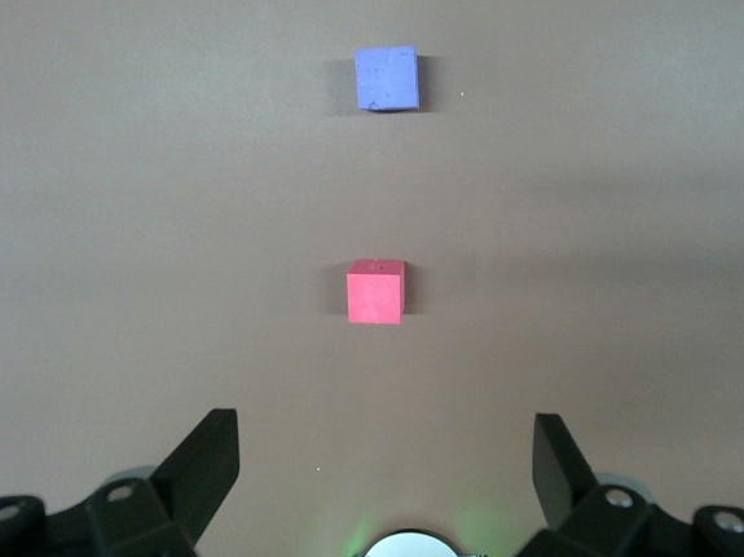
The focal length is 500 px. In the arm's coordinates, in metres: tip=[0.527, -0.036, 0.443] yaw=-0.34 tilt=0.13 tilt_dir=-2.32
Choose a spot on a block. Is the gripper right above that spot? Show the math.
Block: at (386, 69)
Where the gripper would land: (428, 227)
Error right in the image ≈ -0.038 m
Error up in the image ≈ 0.174 m
Image right, in the arm's axes = (cos(yaw), sin(yaw)) = (cos(-0.34), sin(-0.34)) = (0.943, -0.333)
Image up, in the arm's axes = (-sin(yaw), cos(yaw)) = (0.333, 0.943)
Move = error right × image right + error up × image up = -0.038 × (0.943, -0.333) + 0.174 × (0.333, 0.943) = (0.022, 0.177) m
Target = tip + move = (0.527, -0.036) + (0.022, 0.177) = (0.549, 0.141) m
Length of the move = √(0.022² + 0.177²) = 0.178 m
Lined up (within 0.02 m)? 0.178 ≥ 0.02, so no
